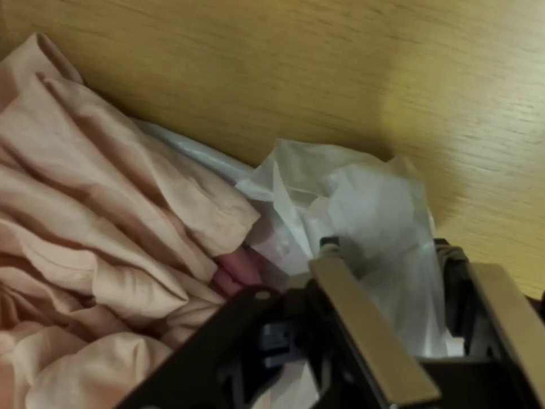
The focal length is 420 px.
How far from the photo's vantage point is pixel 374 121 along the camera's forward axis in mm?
206

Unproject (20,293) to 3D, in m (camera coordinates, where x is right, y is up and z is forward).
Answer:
(-0.128, -0.046, 0.225)

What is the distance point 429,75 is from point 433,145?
0.037 m

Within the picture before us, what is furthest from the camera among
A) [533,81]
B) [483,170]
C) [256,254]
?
[256,254]

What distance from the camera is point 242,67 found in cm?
20.5

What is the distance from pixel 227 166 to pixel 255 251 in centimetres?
5.3

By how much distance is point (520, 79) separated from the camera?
18.0 centimetres

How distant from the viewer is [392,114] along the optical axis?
202 mm

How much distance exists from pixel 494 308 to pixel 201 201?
5.99 inches

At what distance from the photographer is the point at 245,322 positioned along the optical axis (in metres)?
0.101

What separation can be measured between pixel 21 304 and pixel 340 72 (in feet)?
0.652

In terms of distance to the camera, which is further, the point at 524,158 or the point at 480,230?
the point at 480,230

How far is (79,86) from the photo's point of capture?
215 millimetres

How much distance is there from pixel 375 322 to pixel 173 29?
0.552ft

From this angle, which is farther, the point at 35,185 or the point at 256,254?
the point at 256,254

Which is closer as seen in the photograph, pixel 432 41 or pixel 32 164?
pixel 432 41

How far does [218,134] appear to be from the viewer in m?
0.229

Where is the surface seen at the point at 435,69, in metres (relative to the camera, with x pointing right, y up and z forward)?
(0.074, 0.062, 0.185)

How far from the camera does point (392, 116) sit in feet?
0.664

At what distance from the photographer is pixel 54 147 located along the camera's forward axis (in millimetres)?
210

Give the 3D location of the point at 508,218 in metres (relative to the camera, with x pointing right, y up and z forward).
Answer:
(0.132, -0.008, 0.222)

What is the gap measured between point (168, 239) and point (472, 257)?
6.89 inches

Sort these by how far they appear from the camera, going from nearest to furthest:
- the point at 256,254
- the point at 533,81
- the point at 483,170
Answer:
the point at 533,81 → the point at 483,170 → the point at 256,254
